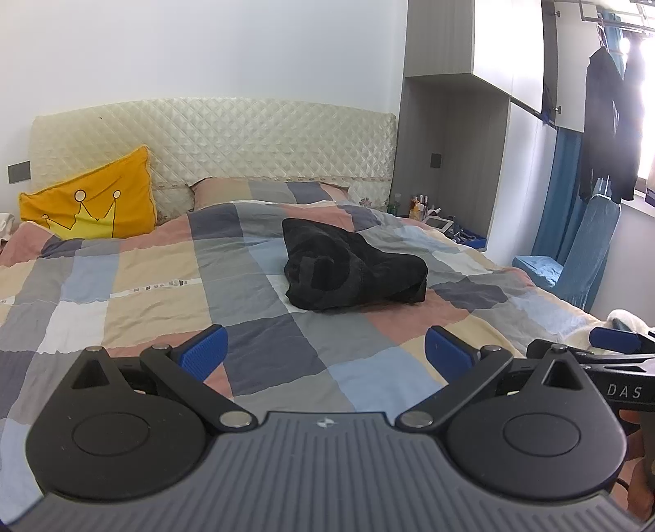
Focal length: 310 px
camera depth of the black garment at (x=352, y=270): 69 centimeters
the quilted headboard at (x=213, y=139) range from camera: 121 centimeters
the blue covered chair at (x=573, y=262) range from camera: 125 centimeters
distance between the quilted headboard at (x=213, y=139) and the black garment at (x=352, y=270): 94 centimeters
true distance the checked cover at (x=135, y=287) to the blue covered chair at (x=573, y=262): 188 centimeters
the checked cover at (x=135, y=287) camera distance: 66 centimeters
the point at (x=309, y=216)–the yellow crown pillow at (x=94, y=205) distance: 87 centimeters
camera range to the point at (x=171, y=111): 109 centimeters
